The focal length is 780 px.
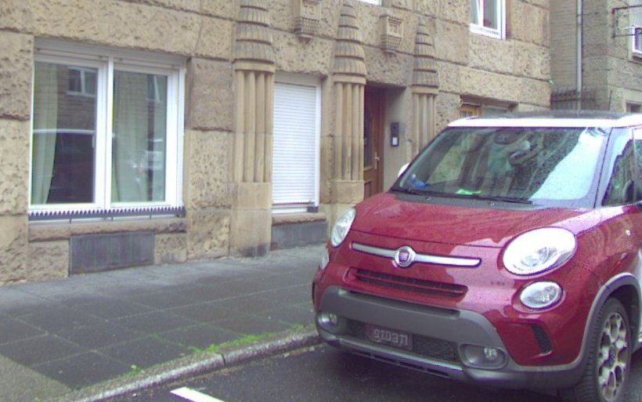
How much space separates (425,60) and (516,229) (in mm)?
7576

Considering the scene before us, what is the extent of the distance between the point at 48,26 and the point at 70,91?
4.63m

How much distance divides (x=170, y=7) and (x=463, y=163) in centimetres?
336

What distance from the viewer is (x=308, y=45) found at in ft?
32.2

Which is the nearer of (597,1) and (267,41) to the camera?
(267,41)

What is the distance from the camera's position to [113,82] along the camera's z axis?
836cm

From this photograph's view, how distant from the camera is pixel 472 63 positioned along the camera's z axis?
519 inches

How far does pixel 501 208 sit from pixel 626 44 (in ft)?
49.7

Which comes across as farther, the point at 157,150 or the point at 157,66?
the point at 157,150

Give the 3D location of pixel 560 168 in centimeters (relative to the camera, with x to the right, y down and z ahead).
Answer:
(203, -29, 735)

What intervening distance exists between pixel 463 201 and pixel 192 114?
4136 mm

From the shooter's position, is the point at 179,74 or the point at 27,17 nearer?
the point at 27,17

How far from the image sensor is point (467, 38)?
42.7ft

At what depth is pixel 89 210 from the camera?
24.6 feet

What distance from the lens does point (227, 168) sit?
875 cm

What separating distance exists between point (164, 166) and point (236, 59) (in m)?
1.45

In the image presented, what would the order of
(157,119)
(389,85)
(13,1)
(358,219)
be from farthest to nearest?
(389,85) → (157,119) → (13,1) → (358,219)

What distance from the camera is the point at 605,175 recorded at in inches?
204

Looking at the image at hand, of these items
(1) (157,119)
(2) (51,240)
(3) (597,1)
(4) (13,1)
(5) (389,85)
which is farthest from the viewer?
(3) (597,1)

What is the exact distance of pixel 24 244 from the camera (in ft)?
22.2

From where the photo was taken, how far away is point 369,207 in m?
5.19

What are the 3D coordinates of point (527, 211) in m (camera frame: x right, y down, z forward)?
(1.13, 0.05, 4.76)

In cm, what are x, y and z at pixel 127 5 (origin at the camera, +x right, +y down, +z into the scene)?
(-193, -189, 752)
